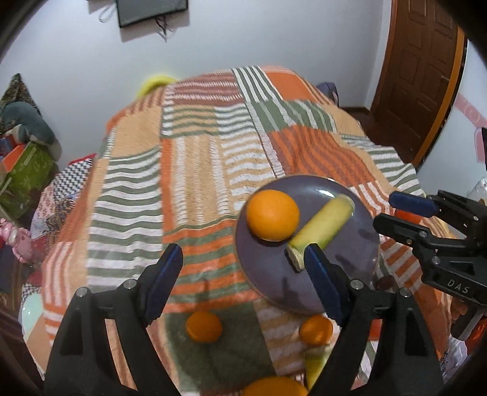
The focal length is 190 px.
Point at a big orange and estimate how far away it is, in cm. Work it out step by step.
Position in the image: (273, 213)
Edges: (246, 214), (299, 216)
Size in pixels = √((299 - 246)² + (216 - 214)²) = 53 px
Actual size ≈ 6.3 cm
Depth = focal length · actual size / size in pixels = 190 · 6.3 / 53 = 22.6 cm
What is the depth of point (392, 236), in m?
0.114
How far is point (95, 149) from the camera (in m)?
1.028
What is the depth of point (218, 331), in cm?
15.4
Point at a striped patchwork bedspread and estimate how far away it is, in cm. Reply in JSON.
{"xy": [183, 157], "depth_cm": 31.7}
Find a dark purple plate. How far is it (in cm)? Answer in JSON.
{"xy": [354, 249], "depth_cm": 21.0}
